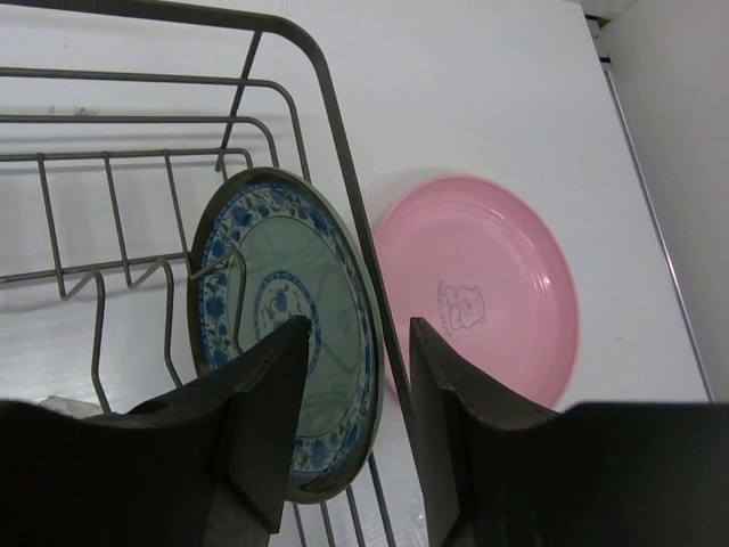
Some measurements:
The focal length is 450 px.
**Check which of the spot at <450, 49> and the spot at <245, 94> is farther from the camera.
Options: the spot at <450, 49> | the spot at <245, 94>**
the spot at <450, 49>

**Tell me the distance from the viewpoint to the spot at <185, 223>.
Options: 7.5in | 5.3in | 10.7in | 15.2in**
10.7in

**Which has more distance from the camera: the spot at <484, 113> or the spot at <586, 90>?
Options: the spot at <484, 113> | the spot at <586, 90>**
the spot at <586, 90>

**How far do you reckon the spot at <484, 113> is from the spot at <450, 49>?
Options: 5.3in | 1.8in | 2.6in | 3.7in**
2.6in

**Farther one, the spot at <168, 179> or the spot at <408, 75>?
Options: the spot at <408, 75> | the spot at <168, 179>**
the spot at <408, 75>

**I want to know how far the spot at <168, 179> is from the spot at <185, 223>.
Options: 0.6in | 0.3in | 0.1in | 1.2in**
1.2in

